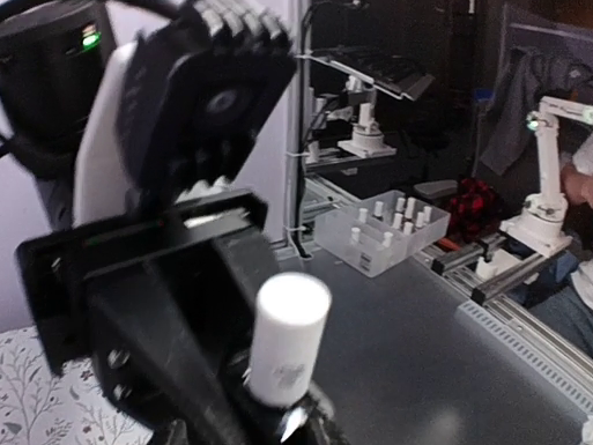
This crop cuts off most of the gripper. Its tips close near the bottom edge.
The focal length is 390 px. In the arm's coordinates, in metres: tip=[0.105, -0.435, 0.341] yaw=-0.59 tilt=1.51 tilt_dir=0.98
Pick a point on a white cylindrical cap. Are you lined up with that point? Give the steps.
White cylindrical cap: pixel (294, 301)
Spot straight below the gripper: (247, 444)
Gap right in the picture ≈ 0.011 m
Gap up in the picture ≈ 0.010 m
Picture right, in the arm's axes = (cos(yaw), sin(yaw)) = (cos(-0.59), sin(-0.59)) = (0.831, -0.556)
Picture up, in the arm's axes = (-sin(yaw), cos(yaw)) = (0.556, 0.831)
Move = gap right × picture right + gap up × picture up = 0.011 × (0.831, -0.556) + 0.010 × (0.556, 0.831) = (0.015, 0.002) m
Goal = tip + move = (0.105, -0.435) + (0.015, 0.002) = (0.120, -0.433) m
Distance to move = √(0.015² + 0.002²) = 0.015 m
Lined up (within 0.02 m)? 0.015 < 0.02, so yes
